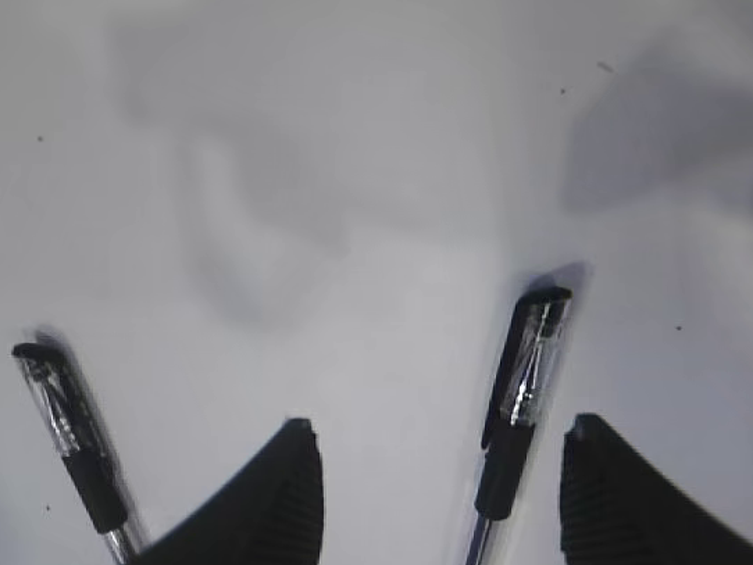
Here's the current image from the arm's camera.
Taken left-right from the claw, the pen at <53, 382> is located 12.2 cm to the left.
